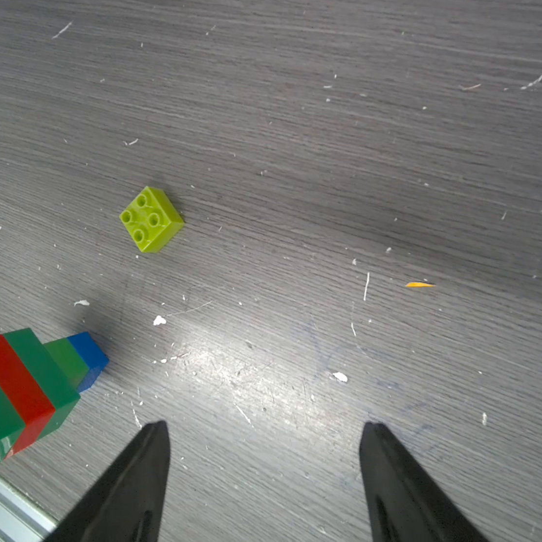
Hey, how would you shift the green brick at (38,361) so it ends up where the red block at (12,376) is? Use the camera's left/right, up/down and forward/back. Report lengths in centimetres.
0.4 cm to the left, then 0.3 cm down, then 1.7 cm back
Determine whether the matte grey wood grain lies to the left or right of the gripper fingers in image coordinates.
left
On the image's horizontal axis, does the small lime brick at (152,221) fall left or right of the matte grey wood grain?
left
Would the fingertips undershoot the level of the small lime brick at (152,221) were the gripper moved 7 cm forward along its axis? Yes or no?
yes
In image coordinates, must the small lime brick at (152,221) move up or down to reach the red block at (12,376)?
down
